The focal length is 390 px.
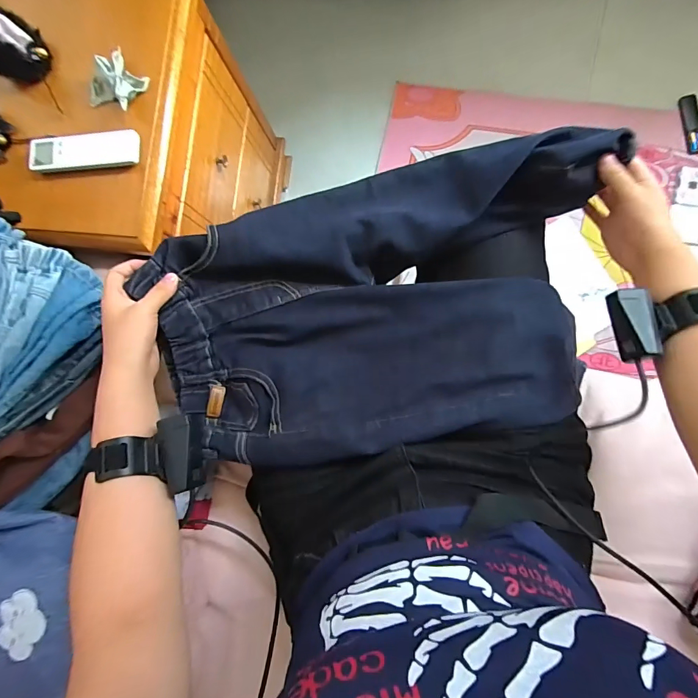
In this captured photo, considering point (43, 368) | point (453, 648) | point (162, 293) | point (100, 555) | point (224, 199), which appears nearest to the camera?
point (453, 648)

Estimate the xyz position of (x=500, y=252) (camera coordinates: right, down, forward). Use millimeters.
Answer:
(193, -124, 498)

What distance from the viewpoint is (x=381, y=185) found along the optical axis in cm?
46.6

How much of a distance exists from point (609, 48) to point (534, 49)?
36.0 cm

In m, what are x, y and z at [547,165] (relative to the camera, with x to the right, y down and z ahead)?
(0.207, -0.192, 0.407)

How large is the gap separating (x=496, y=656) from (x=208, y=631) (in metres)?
0.537

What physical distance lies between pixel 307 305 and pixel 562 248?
858mm

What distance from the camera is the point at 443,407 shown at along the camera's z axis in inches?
17.08

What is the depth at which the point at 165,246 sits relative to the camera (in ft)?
1.425

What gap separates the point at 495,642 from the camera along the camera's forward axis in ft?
0.671

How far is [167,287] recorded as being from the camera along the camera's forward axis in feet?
1.412

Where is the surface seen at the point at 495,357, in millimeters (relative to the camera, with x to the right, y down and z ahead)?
(164, 9, 437)

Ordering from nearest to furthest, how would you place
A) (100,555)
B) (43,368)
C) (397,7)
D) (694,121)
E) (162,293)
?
(100,555) → (162,293) → (43,368) → (694,121) → (397,7)

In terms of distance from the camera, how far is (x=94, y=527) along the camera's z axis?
324mm

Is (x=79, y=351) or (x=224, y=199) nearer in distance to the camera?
(x=79, y=351)

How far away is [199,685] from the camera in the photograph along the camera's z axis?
1.819ft

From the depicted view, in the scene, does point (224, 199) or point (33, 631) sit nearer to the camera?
point (33, 631)

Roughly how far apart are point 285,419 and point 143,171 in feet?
1.407

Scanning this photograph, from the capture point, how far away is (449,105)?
1.085 metres

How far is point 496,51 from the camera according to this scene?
1.012 meters

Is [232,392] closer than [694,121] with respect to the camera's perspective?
Yes

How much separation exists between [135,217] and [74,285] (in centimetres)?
13.4

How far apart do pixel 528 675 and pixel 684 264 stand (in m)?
0.380
